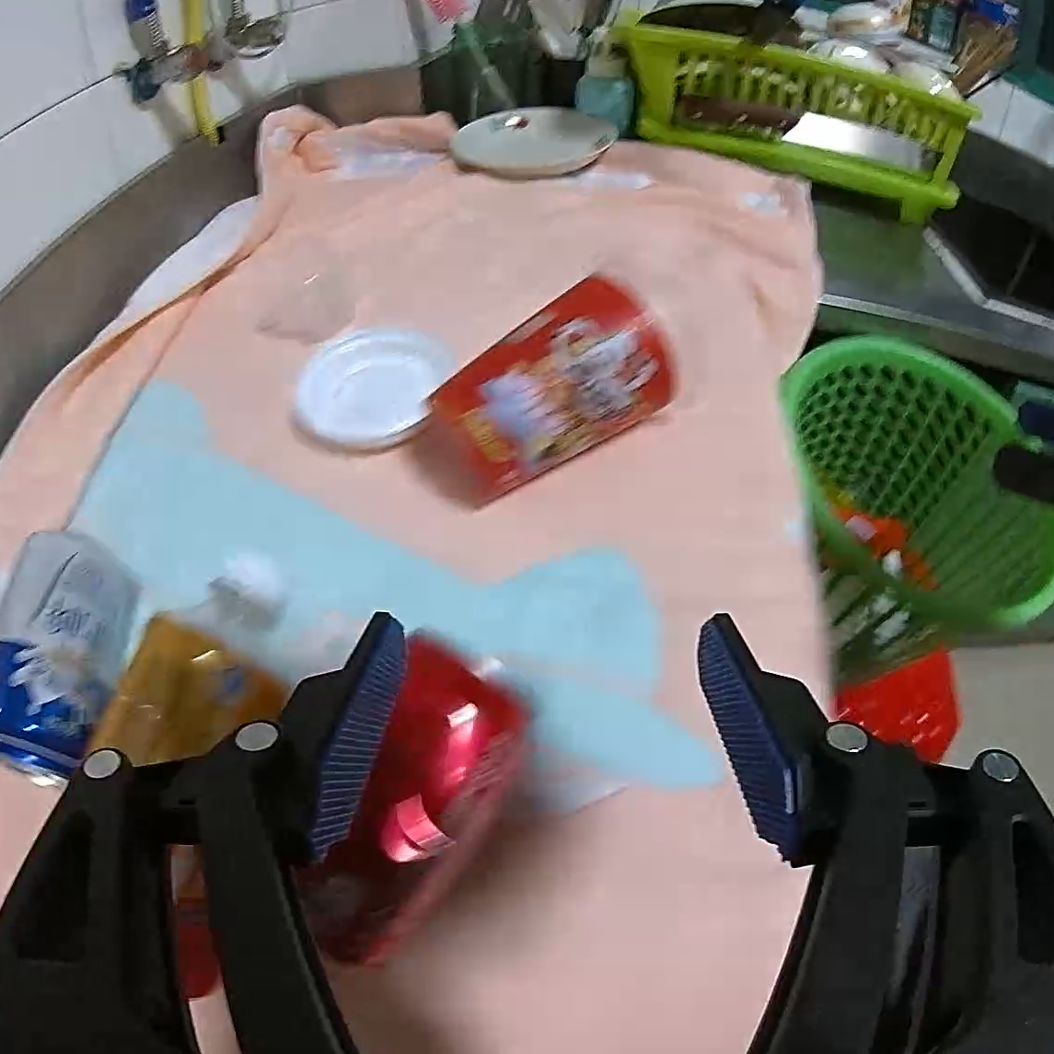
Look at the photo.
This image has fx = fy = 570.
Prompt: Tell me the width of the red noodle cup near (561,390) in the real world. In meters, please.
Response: 0.065 m.

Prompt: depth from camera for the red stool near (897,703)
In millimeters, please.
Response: 469 mm.

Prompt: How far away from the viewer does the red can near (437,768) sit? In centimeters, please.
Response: 14.2 cm.

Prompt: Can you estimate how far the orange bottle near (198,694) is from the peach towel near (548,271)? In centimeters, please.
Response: 36.0 cm.

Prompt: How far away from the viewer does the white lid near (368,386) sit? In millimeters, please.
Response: 319 mm.

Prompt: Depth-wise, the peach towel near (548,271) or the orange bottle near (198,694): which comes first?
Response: The orange bottle.

